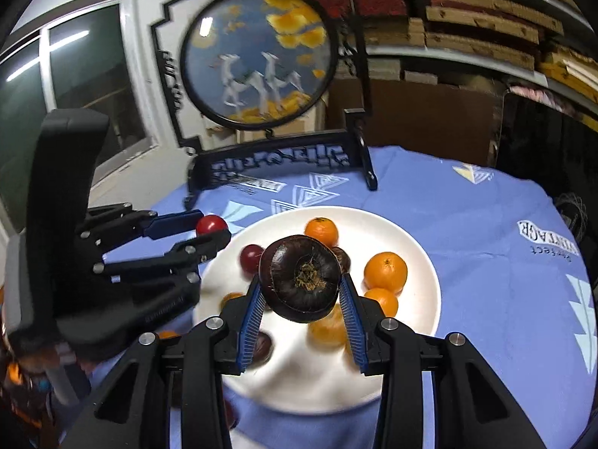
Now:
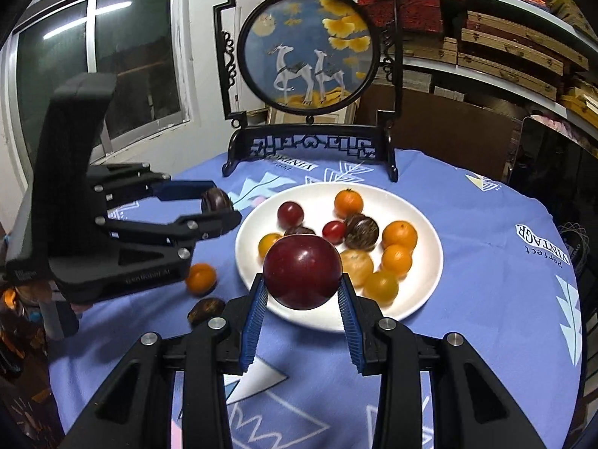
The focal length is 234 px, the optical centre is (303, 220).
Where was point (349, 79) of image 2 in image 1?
[306, 80]
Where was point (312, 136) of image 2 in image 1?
[274, 151]
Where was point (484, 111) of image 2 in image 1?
[461, 91]
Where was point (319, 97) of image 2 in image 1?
[276, 107]
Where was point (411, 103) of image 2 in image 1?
[383, 94]
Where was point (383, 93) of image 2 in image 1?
[351, 86]
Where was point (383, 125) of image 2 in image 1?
[353, 126]
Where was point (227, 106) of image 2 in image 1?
[178, 132]
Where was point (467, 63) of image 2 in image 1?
[436, 43]
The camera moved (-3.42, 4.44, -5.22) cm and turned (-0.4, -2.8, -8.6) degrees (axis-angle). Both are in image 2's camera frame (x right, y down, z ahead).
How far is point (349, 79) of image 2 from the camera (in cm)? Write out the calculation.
In image 1: (306, 80)
Lens distortion: too large to triangulate
Depth by eye ≈ 41.5 cm
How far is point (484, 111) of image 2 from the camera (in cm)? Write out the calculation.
In image 1: (461, 91)
Lens distortion: too large to triangulate
Depth by eye ≈ 72.2 cm
